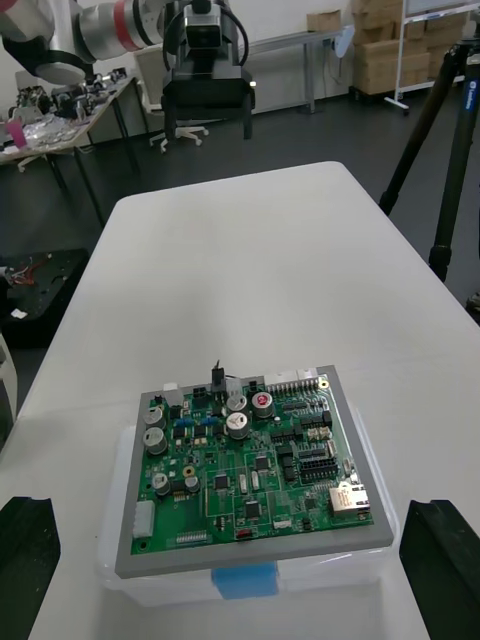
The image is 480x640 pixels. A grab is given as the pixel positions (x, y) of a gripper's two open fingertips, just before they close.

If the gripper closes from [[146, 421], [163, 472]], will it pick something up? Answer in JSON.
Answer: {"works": false, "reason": "blocked"}

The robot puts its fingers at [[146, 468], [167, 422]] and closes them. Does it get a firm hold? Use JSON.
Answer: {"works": false, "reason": "blocked"}

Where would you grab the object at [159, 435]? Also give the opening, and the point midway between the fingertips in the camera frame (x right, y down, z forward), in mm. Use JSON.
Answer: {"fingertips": [[127, 441], [188, 448]], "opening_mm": 57, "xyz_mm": [-66, 107, 338]}

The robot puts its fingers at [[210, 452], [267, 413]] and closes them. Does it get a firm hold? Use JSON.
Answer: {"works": false, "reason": "blocked"}

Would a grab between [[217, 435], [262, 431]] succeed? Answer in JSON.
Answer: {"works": true}

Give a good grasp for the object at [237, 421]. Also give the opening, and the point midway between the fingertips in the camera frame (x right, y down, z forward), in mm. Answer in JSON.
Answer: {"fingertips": [[205, 435], [274, 428]], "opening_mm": 60, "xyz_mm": [5, 95, 336]}

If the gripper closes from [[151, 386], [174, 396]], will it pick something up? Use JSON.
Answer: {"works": false, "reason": "finger_hits_object"}

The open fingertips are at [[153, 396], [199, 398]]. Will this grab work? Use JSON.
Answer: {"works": true}

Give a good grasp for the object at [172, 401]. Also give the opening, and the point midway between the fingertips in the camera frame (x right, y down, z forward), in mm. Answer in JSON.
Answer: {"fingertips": [[156, 398], [195, 398]], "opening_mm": 38, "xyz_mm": [-55, 73, 371]}

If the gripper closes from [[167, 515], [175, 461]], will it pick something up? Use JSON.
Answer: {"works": true}

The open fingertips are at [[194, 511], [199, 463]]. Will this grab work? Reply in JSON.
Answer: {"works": true}

